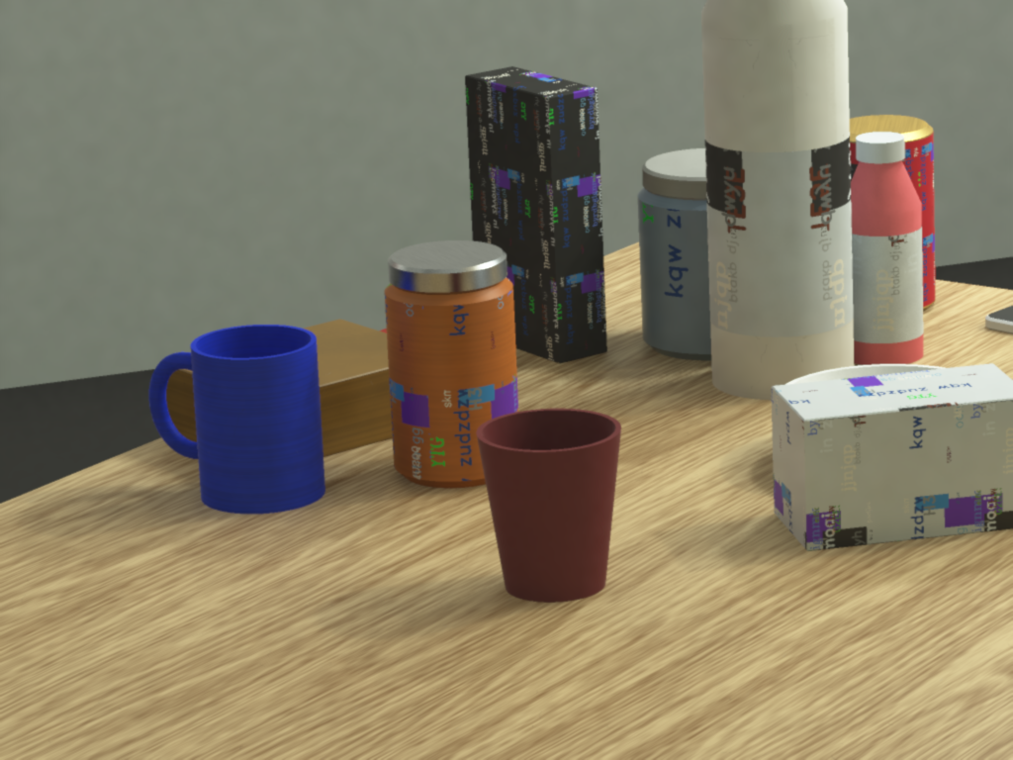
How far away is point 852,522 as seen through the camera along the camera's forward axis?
2157 mm

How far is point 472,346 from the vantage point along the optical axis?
7.419 feet

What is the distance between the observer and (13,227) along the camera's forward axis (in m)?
5.58

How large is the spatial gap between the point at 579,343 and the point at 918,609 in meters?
0.51

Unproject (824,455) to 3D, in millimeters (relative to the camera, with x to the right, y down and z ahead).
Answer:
(171, 41, 2143)

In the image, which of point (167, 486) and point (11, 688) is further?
point (167, 486)

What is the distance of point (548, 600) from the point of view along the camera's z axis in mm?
2097

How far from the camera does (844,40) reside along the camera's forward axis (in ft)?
7.84

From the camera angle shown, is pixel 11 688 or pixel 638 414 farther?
pixel 638 414

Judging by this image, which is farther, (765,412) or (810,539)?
(765,412)

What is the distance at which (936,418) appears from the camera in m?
2.15

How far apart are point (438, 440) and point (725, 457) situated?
0.17 metres

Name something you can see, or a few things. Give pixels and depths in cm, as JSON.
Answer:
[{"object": "jar", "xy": [448, 357], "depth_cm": 226.1}]

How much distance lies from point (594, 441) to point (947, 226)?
13.014ft

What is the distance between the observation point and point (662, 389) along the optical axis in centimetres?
245.9

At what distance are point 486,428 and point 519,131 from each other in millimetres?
436

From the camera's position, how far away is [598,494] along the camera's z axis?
2.08 meters

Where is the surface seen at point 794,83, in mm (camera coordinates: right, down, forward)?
(172, -176, 2371)
